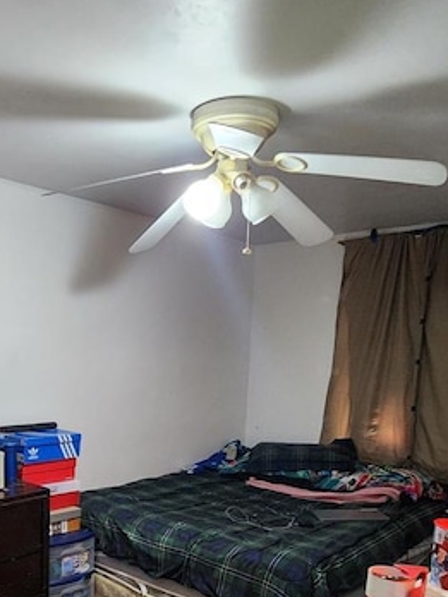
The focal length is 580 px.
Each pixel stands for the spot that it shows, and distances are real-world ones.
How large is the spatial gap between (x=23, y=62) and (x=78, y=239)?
60.9 inches

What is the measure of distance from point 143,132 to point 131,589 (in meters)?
2.00

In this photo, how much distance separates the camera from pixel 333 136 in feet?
8.26

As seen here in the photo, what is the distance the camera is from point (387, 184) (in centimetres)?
324

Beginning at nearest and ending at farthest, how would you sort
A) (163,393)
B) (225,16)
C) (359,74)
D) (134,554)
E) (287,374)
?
(225,16), (359,74), (134,554), (163,393), (287,374)

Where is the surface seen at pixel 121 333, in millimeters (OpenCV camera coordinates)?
(-642, 233, 3525)

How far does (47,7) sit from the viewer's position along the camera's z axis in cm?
157

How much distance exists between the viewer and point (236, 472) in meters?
3.84

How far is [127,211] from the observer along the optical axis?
364 centimetres

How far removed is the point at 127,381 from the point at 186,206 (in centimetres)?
164

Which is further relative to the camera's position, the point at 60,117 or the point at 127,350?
the point at 127,350

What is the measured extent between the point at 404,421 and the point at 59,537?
2.43 meters

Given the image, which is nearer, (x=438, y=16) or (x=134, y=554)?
(x=438, y=16)

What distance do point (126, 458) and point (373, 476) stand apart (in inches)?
59.4

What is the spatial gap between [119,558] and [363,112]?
2.14 metres

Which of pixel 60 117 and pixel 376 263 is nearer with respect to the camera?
pixel 60 117

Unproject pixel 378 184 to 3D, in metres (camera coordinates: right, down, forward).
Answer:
(0.69, -0.49, 3.19)

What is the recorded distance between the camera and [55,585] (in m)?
2.41

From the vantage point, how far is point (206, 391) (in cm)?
420

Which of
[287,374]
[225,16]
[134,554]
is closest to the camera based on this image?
[225,16]

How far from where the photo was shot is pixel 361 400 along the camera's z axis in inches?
162

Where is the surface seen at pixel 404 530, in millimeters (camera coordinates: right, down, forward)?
(910, 1216, 3012)

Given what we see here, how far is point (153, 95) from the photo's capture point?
2065mm
